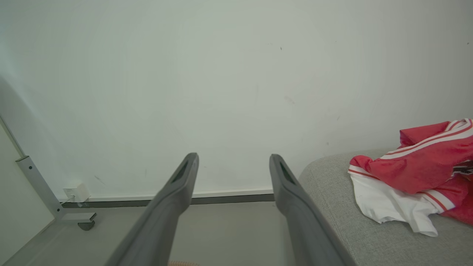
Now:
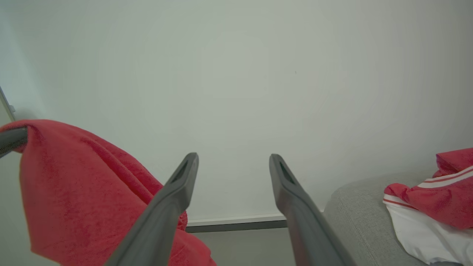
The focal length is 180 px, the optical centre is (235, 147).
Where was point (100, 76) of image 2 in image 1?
[74, 36]
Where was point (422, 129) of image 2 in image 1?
[393, 113]
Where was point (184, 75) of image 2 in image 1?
[166, 40]
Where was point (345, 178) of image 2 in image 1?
[319, 156]
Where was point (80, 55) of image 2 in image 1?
[52, 10]
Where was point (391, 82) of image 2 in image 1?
[371, 65]
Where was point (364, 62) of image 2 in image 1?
[348, 43]
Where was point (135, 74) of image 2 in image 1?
[112, 35]
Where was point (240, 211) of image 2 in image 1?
[219, 185]
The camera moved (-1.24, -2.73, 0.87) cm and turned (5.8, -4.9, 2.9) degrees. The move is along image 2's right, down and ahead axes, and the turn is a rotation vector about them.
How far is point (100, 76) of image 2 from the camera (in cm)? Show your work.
Match in image 1: (74, 36)
Lens distortion: too large to triangulate
Depth by eye ≈ 66.0 cm
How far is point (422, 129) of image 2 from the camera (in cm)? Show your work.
Match in image 1: (393, 113)
Lens distortion: too large to triangulate
Depth by eye ≈ 54.4 cm
